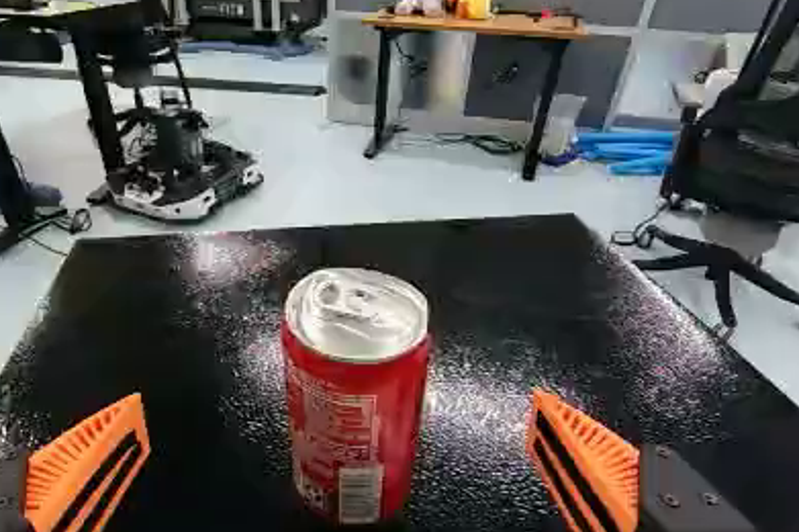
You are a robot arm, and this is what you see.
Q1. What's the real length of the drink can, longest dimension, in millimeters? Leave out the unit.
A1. 111

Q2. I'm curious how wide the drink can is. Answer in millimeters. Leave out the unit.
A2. 52

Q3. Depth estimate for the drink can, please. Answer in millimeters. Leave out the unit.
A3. 175

